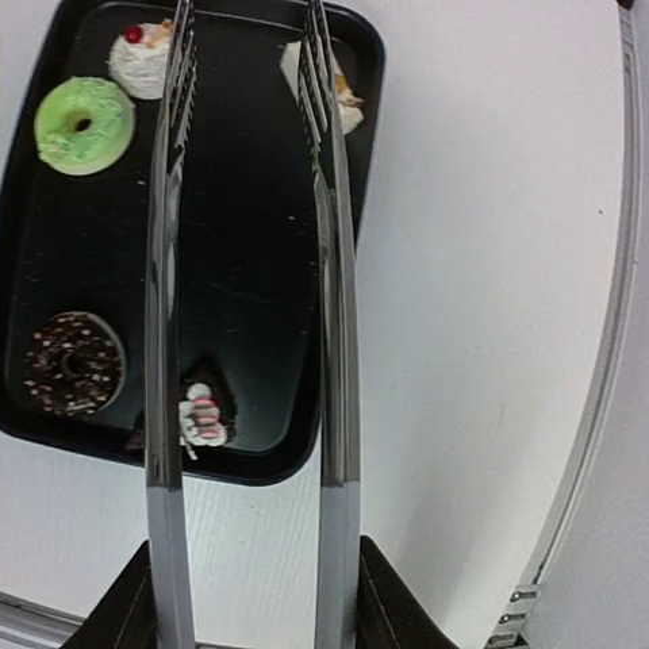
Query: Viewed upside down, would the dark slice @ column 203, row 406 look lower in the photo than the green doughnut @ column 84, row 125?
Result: No
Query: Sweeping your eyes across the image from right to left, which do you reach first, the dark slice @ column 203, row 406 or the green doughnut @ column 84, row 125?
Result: The dark slice
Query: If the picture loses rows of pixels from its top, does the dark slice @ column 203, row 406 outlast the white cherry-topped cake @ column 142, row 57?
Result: Yes
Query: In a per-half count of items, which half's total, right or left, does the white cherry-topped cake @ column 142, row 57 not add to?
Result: Right
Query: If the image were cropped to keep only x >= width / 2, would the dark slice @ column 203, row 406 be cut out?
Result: Yes
